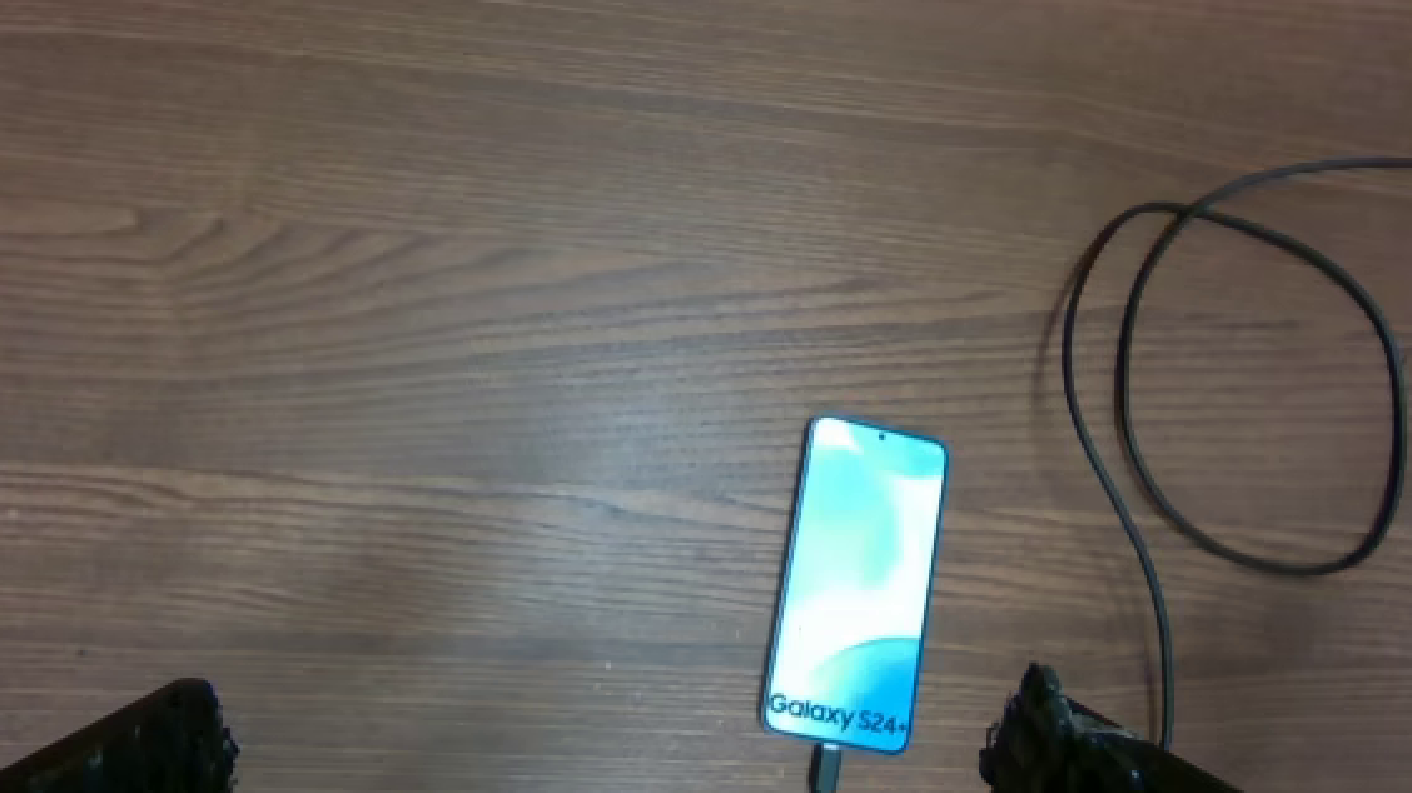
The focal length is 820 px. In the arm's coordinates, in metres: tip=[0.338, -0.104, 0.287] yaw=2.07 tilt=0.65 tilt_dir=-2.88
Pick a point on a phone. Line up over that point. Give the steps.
Phone: at (869, 491)
Going straight down, the gripper lands at: (513, 617)
Gap right in the picture ≈ 0.175 m
Gap up in the picture ≈ 0.063 m
Picture right, in the arm's axes = (cos(yaw), sin(yaw)) = (cos(2.07), sin(2.07)) = (-0.479, 0.878)
Picture up, in the arm's axes = (-sin(yaw), cos(yaw)) = (-0.878, -0.479)
Move = gap right · picture right + gap up · picture up = 0.175 · (-0.479, 0.878) + 0.063 · (-0.878, -0.479) = (-0.139, 0.123) m
New position = tip + move = (0.338, -0.104) + (-0.139, 0.123) = (0.199, 0.019) m
Distance to move = √((-0.139)² + 0.123²) = 0.186 m
Lined up before moving (within 0.02 m)? 0.186 ≥ 0.02, so no
